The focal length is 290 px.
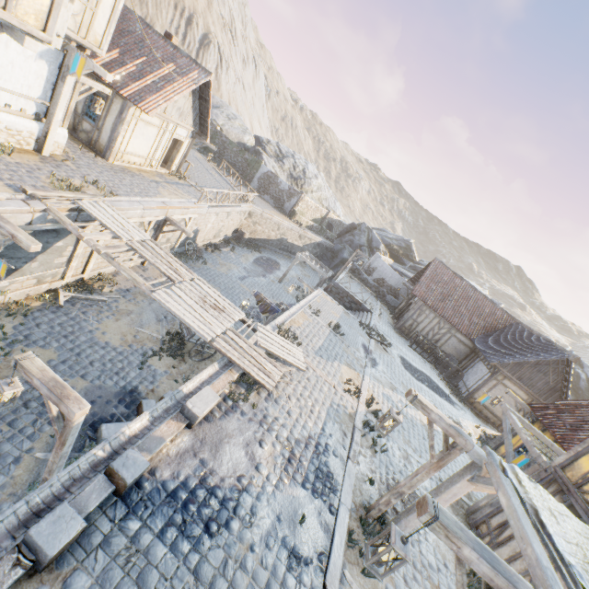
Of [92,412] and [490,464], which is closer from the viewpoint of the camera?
[490,464]

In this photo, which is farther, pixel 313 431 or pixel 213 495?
pixel 313 431

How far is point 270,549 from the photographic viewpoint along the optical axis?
4.93 m

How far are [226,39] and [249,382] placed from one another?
259 feet

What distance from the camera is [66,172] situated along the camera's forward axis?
35.4 feet

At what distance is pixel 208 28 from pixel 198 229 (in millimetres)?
58754

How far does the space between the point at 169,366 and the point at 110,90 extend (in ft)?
37.0

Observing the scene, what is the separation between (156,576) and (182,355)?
838cm

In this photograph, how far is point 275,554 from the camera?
194 inches

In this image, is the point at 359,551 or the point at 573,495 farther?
the point at 573,495

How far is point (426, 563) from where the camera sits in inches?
264

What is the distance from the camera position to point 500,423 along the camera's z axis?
59.7ft

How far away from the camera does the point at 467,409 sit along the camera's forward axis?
17906mm

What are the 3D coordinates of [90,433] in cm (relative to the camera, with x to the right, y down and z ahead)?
(-529, 362, 764)

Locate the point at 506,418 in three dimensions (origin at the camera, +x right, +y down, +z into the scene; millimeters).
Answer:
(7693, 4489, 10680)

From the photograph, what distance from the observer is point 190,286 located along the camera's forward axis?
9.30m

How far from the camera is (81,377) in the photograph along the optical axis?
8.69 m

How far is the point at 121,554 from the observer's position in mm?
3803

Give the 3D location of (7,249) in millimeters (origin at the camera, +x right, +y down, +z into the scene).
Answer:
(-7848, -1222, 8062)

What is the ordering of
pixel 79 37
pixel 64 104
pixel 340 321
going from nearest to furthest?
pixel 79 37 < pixel 64 104 < pixel 340 321

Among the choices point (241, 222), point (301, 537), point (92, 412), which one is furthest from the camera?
point (241, 222)

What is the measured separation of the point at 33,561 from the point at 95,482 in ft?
3.02

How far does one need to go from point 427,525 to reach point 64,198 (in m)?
11.7
